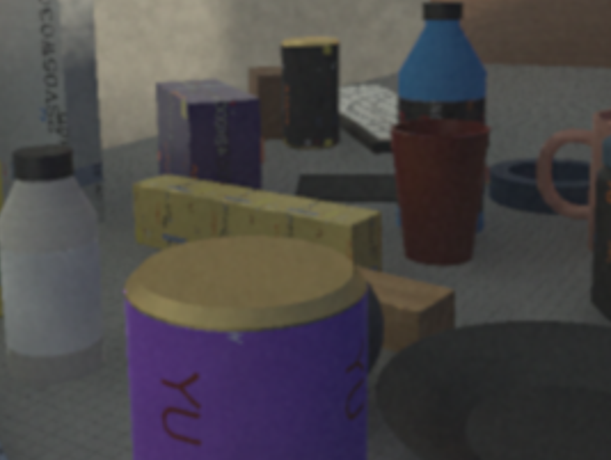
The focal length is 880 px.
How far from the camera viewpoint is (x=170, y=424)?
0.25 metres

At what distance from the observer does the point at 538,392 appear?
1.407ft

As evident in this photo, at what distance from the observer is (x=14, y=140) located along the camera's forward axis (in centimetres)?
69.9

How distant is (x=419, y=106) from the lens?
0.65m

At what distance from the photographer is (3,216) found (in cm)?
42.5

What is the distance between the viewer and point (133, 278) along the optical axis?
0.872 feet

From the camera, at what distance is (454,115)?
0.64 metres

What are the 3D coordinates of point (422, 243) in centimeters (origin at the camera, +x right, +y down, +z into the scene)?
(7.7, 0.8, 60.7)

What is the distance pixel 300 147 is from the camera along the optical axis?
983mm

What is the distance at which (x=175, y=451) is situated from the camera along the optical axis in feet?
0.83

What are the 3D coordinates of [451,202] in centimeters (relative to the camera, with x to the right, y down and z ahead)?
(9.5, -1.9, 59.1)

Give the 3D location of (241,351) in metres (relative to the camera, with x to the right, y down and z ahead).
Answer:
(-0.018, 0.032, 0.239)
